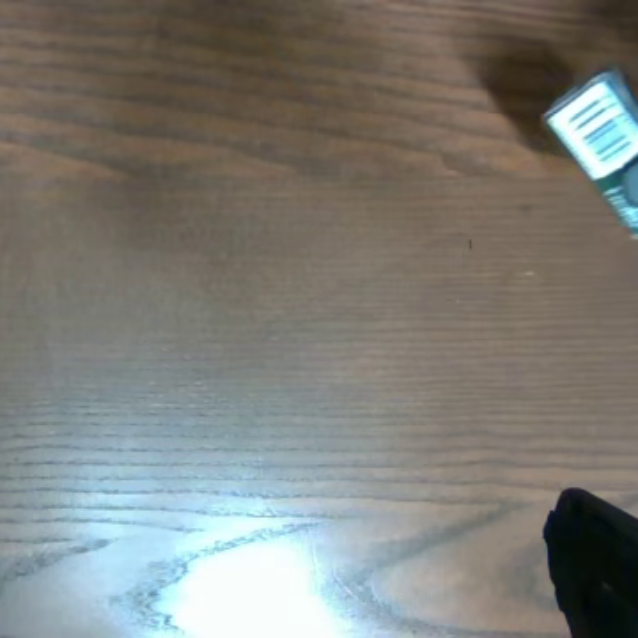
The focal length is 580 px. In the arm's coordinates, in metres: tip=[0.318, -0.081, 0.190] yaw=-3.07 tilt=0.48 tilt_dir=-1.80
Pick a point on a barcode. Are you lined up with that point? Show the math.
Barcode: at (592, 123)
Where the gripper would land: (202, 385)
Offset right in the image ≈ 0.151 m
Offset up in the image ≈ 0.115 m
Image right, in the arm's axes = (cos(yaw), sin(yaw)) = (cos(-3.07), sin(-3.07)) = (-0.997, -0.072)
Image up, in the arm's axes = (-sin(yaw), cos(yaw)) = (0.072, -0.997)
Move = offset right × image right + offset up × image up = 0.151 × (-0.997, -0.072) + 0.115 × (0.072, -0.997) = (-0.142, -0.126) m
Goal = tip + move = (0.318, -0.081) + (-0.142, -0.126) = (0.176, -0.207) m
Distance to move = √((-0.142)² + (-0.126)²) = 0.190 m
Lined up (within 0.02 m)? 0.190 ≥ 0.02, so no
